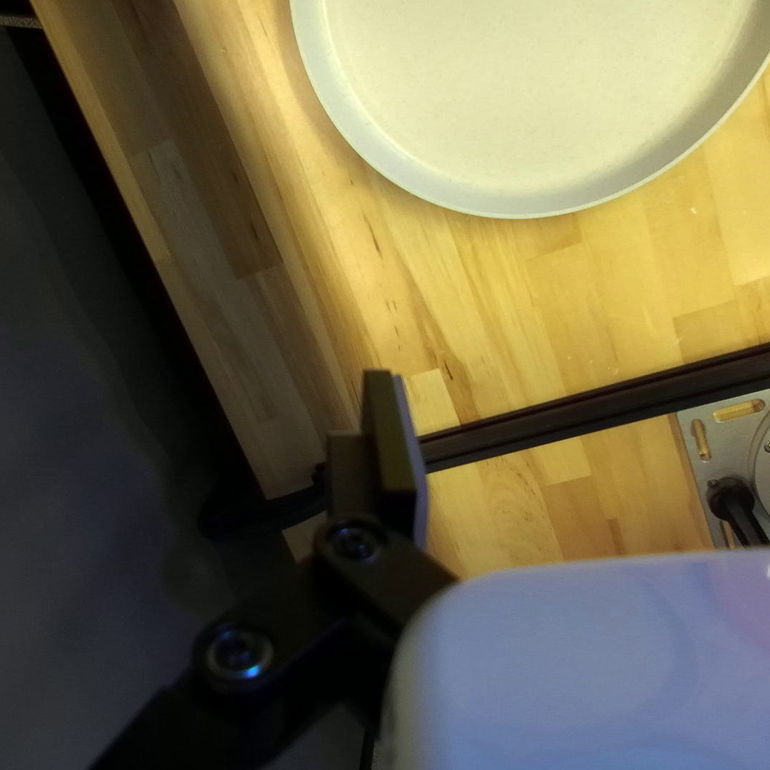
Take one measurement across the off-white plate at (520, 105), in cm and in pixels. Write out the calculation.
Physical size: about 21.5 cm
Edge pixels: (325, 109), (733, 109)
Size in the image = 733 - 325 = 408 px
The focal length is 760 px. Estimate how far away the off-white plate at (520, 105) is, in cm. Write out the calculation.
Distance = focal length * physical size / size in the image = 760 * 21.5 / 408 = 40.0 cm
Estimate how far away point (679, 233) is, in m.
0.429
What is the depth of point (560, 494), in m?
0.510
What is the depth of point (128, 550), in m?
0.564
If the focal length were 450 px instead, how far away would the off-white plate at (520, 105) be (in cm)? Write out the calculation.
Distance = focal length * physical size / size in the image = 450 * 21.5 / 408 = 23.7 cm
